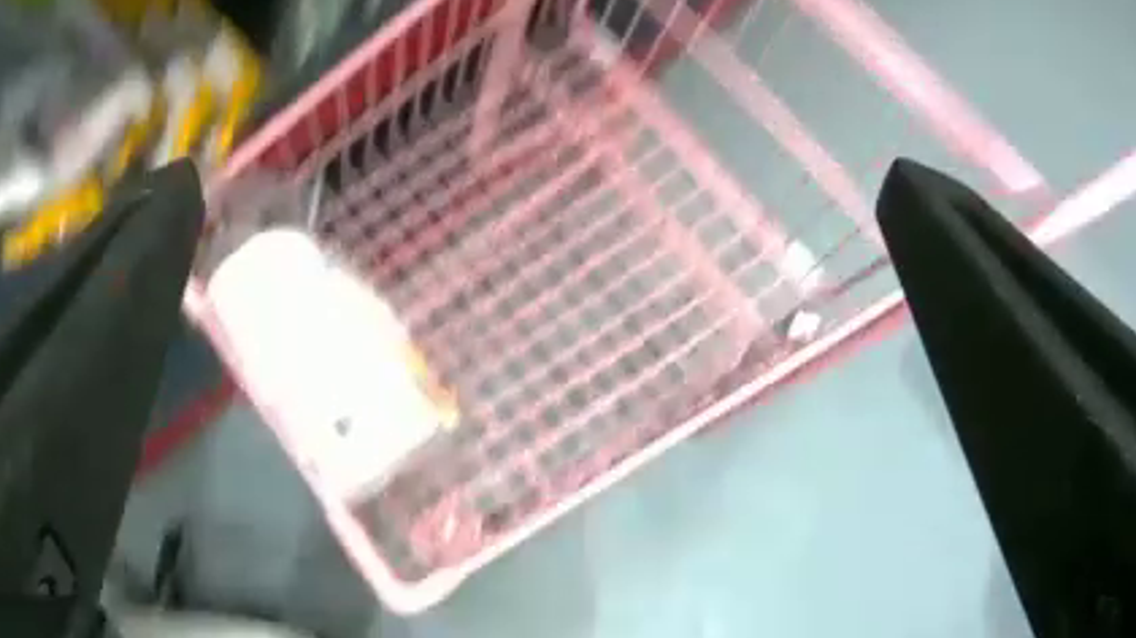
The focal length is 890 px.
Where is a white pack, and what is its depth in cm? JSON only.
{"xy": [323, 344], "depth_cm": 54.1}
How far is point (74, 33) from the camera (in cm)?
81.2
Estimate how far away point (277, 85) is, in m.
0.843
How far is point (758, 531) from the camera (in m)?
1.232
